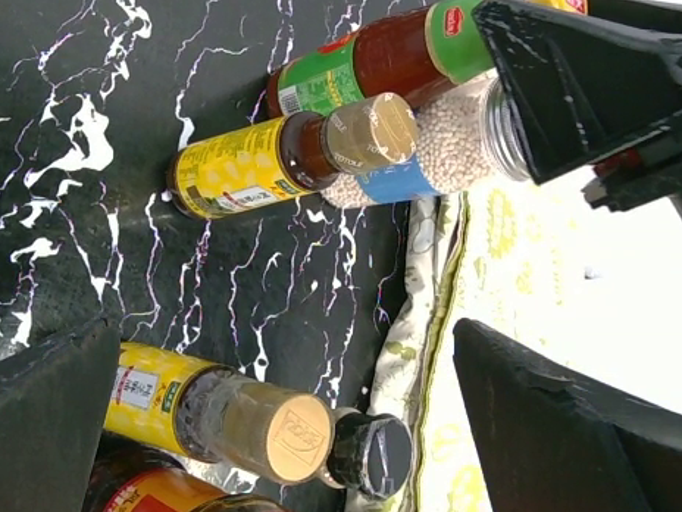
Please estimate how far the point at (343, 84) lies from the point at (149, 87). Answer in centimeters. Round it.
11 centimeters
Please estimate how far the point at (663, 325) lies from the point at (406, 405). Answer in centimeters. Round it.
43 centimeters
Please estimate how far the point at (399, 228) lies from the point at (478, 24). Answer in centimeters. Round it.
23 centimeters
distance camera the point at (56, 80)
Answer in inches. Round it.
11 inches
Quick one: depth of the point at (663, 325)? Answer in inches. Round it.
27 inches
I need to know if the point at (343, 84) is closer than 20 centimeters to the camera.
No
